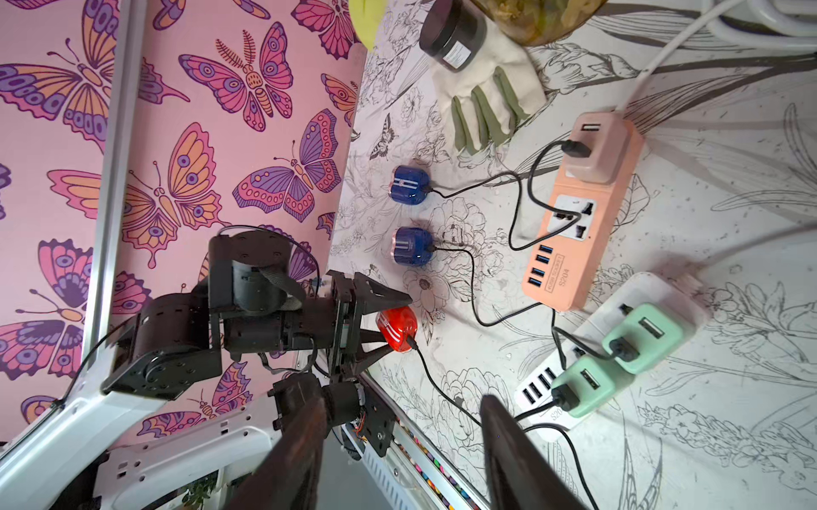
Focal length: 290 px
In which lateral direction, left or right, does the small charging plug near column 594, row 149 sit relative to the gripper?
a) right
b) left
a) right

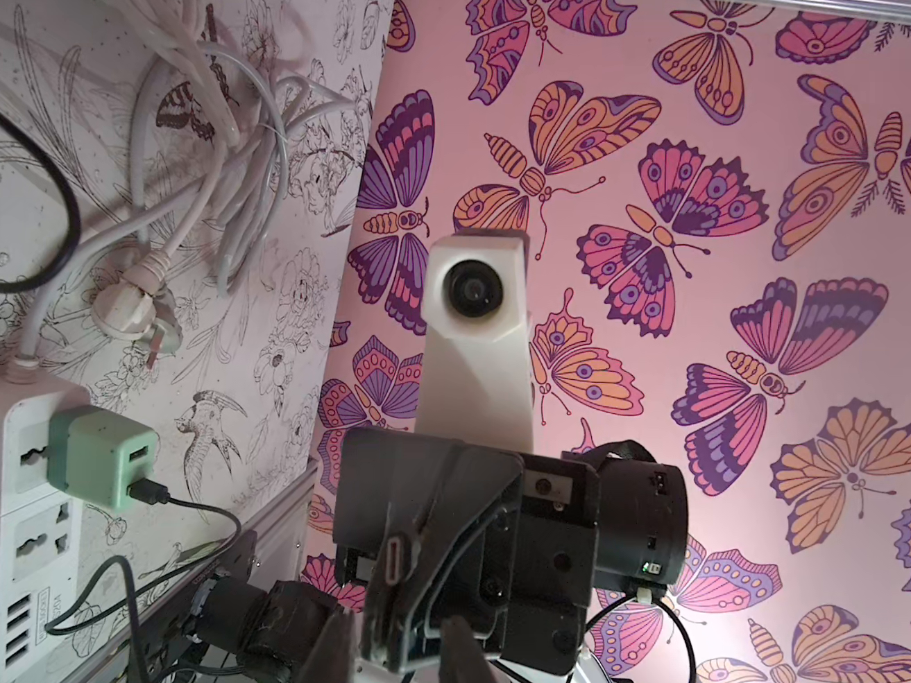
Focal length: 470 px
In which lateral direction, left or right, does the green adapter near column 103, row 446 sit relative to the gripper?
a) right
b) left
b) left

